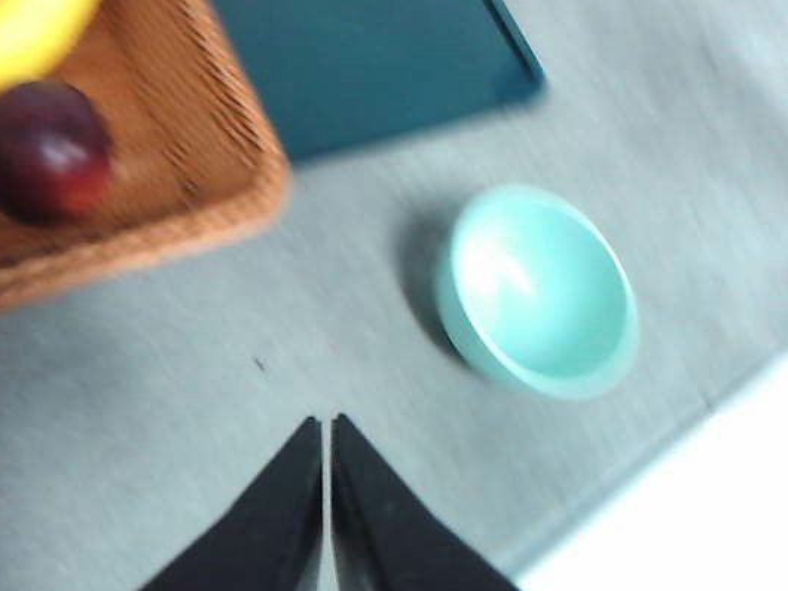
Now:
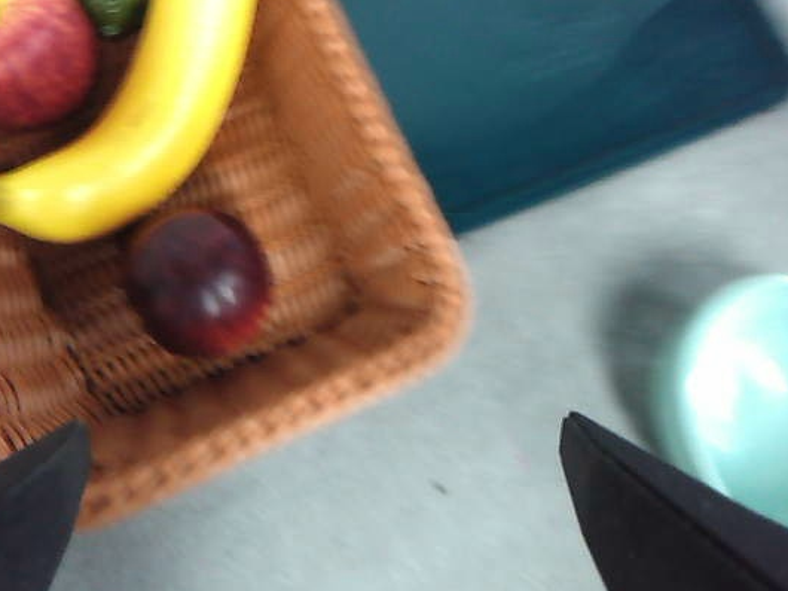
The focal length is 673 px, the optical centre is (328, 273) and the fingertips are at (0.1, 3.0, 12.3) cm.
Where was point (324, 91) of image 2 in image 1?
[171, 19]
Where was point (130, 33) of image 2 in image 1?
out of view
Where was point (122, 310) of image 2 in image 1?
out of view
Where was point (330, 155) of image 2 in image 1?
[173, 77]
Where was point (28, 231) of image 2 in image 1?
out of view
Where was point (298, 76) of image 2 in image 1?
[149, 14]
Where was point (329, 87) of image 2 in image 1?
[175, 12]
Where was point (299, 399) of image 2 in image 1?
[134, 237]
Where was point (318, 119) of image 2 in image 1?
[165, 48]
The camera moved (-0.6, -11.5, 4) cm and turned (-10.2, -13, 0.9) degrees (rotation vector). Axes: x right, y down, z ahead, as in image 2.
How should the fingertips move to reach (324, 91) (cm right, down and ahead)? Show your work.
Same point in image 1: (171, 19)
Lens distortion: small
Corrected for the turn = (171, 19) rotated by (10.2, 13, -0.9) degrees = (315, -118)
Disparity in y = -118 - 91 = -209 px
Pixels from centre = -118 - 273 = -391 px
Depth = (focal length · move down - pixels from centre · move ahead) / disparity = (673 · (-11.5) - (-391) · 4) / (-209) = (-7739.5 - (-1564)) / (-209) = -6175.5 / (-209) = 29.5 cm
Right of the camera = (x - centre x) · depth / focal length = (324 - 328) · 29.5 / 673 = -0.2 cm
Down from the camera = (y - centre y) · depth / focal length = (91 - 273) · 29.5 / 673 = -8.0 cm
Offset = (right, down, depth) - fingertips = (-0.2, -8.0, 29.5) - (0.1, 3.0, 12.3) = (-0.3, -11.0, 17.2) cm
Between the fingers? no
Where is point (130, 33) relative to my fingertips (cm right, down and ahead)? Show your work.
Same point in image 1: out of view, so can't triangulate
Depth ≈ 31.0 cm
Right of the camera = (x - centre x) · depth / focal length = (130 - 328) · 31.0 / 673 = -9.1 cm
Down from the camera = (y - centre y) · depth / focal length = (33 - 273) · 31.0 / 673 = -11.1 cm
Offset = (right, down, depth) - fingertips = (-9.1, -11.1, 31.0) - (0.1, 3.0, 12.3) = (-9.2, -14.1, 18.7) cm
Between the fingers? no
